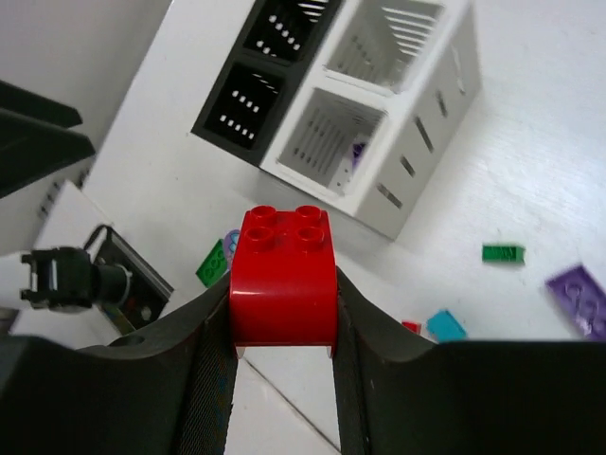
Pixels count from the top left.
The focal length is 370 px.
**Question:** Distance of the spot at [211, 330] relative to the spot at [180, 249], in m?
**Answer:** Close to 0.497 m.

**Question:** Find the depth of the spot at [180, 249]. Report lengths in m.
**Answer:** Approximately 0.560 m.

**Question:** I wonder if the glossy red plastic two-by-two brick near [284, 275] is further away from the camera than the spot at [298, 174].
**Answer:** No

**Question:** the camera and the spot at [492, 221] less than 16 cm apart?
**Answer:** No

